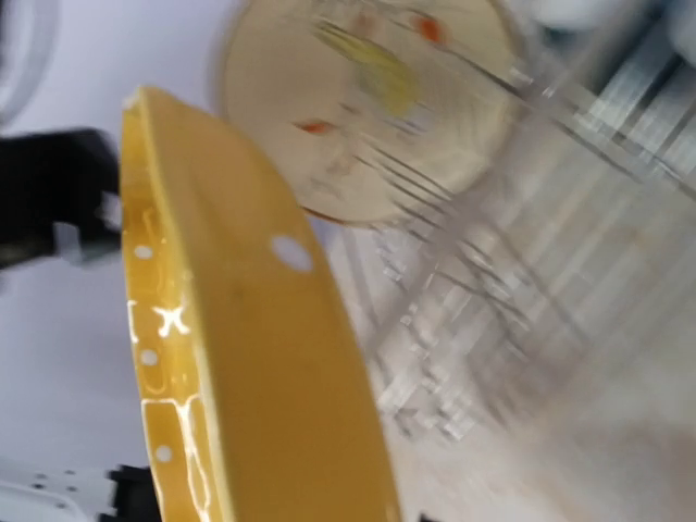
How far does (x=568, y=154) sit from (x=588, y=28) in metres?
0.112

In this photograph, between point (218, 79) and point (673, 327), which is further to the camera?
point (218, 79)

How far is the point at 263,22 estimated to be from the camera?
33.8cm

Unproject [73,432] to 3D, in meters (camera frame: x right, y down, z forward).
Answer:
(-0.377, 0.239, 0.713)

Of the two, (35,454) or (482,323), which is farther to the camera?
(35,454)

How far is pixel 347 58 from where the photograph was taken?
35.5 cm

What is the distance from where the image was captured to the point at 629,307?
238mm

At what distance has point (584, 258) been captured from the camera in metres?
0.276

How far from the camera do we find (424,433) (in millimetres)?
347

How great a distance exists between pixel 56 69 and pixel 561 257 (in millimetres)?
541

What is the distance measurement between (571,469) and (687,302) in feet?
0.296

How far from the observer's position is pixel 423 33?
344 millimetres

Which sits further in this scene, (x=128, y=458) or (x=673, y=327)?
(x=128, y=458)

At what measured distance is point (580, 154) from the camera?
30.6cm

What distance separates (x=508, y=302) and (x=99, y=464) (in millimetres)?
668

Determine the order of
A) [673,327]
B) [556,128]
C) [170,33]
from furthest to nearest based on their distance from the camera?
1. [170,33]
2. [556,128]
3. [673,327]

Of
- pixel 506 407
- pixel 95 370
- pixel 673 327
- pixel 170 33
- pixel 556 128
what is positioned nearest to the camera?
pixel 673 327

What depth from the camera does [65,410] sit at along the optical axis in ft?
2.297

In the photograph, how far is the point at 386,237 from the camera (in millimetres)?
513

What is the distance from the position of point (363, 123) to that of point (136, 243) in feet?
0.657

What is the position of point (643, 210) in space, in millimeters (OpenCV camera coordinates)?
(146, -25, 250)

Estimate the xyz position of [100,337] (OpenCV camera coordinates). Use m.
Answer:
(-0.313, 0.098, 0.680)

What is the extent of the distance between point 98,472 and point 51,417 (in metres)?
0.284
